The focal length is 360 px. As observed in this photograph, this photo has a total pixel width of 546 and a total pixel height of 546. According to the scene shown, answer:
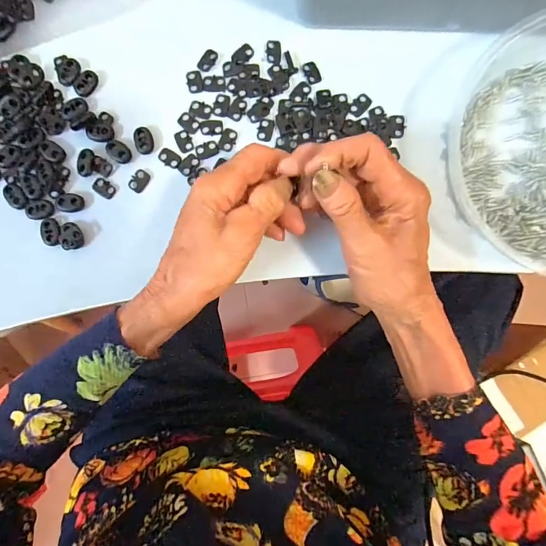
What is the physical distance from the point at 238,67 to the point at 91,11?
130 mm

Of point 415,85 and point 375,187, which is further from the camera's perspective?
point 415,85

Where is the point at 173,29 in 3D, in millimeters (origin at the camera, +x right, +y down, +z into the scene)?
(-84, -199, 307)

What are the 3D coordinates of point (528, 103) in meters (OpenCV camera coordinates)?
(0.199, -0.131, 0.310)

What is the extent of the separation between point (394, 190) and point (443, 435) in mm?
184

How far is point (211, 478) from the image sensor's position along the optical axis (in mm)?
298

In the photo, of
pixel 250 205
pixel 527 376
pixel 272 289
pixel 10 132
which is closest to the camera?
pixel 250 205

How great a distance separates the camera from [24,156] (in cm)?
28.6

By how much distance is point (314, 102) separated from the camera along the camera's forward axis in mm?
307

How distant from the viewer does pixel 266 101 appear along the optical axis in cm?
30.6

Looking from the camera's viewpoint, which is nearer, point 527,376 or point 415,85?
point 415,85

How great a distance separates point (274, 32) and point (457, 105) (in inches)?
6.17

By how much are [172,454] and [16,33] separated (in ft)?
1.26

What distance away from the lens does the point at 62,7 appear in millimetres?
297

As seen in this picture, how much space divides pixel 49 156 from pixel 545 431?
0.71m

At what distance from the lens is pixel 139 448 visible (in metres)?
0.36

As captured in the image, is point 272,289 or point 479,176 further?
point 272,289

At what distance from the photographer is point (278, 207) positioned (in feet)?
0.77

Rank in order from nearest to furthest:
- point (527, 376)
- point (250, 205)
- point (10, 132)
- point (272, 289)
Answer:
point (250, 205), point (10, 132), point (527, 376), point (272, 289)

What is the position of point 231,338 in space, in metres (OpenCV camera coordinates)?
(-0.118, 0.183, 0.985)

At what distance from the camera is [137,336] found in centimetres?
23.3

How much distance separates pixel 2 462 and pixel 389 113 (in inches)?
15.18

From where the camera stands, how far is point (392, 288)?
0.24 m
